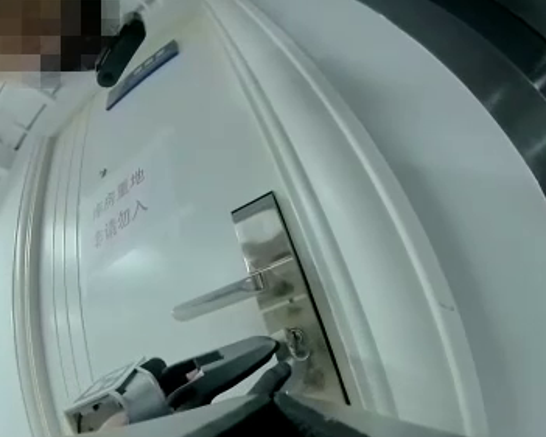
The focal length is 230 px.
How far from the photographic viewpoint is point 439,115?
0.283 m

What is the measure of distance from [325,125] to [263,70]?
0.622 ft

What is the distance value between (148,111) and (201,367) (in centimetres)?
64.2

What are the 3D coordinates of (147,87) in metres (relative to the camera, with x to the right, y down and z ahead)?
(-0.362, -0.402, 0.642)

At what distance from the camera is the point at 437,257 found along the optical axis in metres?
0.224

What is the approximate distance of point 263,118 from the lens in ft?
1.195

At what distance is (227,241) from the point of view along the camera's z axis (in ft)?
1.117

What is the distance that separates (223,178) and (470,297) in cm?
37.6

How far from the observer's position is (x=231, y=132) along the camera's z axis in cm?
42.2

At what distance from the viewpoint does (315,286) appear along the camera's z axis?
268 millimetres

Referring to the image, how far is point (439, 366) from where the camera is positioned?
16.0 centimetres

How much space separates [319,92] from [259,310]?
0.999 ft

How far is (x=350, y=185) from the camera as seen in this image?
0.850 ft

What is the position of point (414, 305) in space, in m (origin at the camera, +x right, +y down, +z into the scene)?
(0.135, 0.076, 0.190)

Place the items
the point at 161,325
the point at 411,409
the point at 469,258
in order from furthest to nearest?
the point at 161,325, the point at 469,258, the point at 411,409

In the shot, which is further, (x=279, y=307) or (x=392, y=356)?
(x=279, y=307)

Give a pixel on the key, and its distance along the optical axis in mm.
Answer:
(287, 344), 249 mm

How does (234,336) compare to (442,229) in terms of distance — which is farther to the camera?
(234,336)
